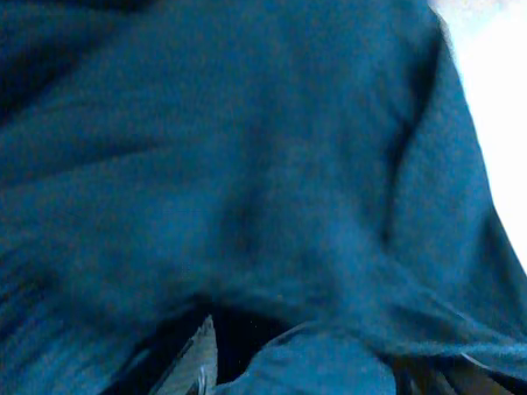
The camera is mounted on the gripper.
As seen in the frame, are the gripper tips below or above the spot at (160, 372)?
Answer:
Above.
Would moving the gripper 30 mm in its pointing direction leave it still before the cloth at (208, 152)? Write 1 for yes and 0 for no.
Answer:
1
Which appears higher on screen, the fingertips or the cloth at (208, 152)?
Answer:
The cloth at (208, 152).
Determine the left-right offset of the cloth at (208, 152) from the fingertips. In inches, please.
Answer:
1.6 in to the left.
